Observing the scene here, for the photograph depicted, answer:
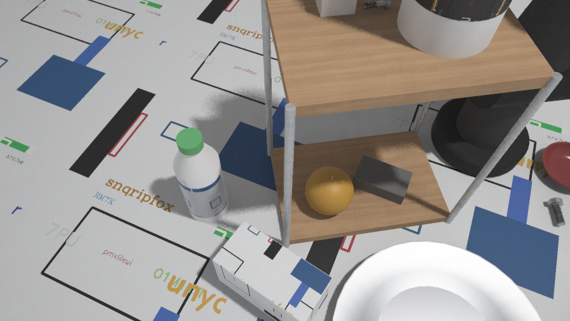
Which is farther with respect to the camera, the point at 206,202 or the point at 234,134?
the point at 234,134

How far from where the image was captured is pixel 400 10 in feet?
1.303

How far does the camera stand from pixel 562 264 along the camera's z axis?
57.9cm

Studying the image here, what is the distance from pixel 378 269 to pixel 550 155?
346 millimetres

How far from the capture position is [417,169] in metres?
0.643

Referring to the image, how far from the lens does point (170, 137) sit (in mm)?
689

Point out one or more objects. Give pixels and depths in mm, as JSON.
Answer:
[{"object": "box", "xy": [271, 276], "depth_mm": 489}, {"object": "bottle", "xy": [200, 176], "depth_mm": 511}, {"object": "bolt", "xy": [378, 4], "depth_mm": 411}, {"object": "block", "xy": [382, 179], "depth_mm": 606}]

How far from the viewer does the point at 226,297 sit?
0.550 meters

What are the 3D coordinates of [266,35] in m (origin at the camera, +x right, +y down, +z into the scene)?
(-0.021, -0.137, 0.473)

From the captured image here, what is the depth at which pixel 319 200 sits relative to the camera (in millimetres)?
560

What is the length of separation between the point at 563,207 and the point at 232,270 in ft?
1.603

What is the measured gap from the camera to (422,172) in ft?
2.101

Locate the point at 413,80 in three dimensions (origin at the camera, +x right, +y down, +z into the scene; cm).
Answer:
(10.9, -6.8, 36.7)

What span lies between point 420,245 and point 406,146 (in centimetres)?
16.6

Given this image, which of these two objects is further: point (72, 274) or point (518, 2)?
point (518, 2)

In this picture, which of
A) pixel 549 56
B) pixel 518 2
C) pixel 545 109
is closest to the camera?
pixel 549 56

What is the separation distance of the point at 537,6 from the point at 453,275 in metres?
0.333

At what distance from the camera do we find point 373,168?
61.5cm
